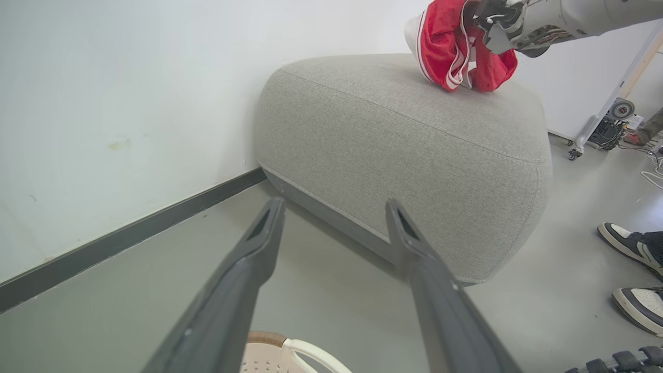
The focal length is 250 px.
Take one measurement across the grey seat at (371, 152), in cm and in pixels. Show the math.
Physical span ≈ 55.4 cm
Endpoints: (253, 122), (548, 198)
Span in the image = √((548 - 253)² + (198 - 122)²) = 305 px
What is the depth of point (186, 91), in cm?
43.6
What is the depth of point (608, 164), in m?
1.44
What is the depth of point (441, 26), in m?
0.41
